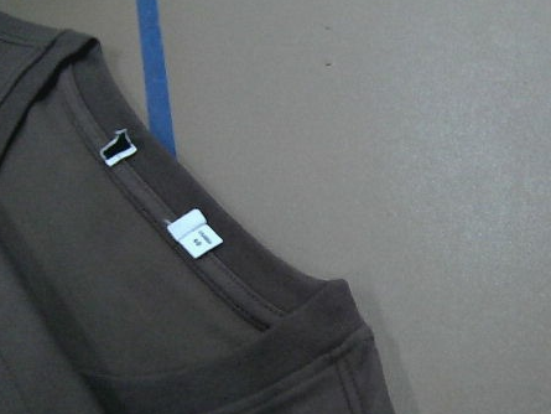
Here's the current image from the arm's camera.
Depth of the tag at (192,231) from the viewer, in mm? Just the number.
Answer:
211
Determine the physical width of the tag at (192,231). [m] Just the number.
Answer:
0.012
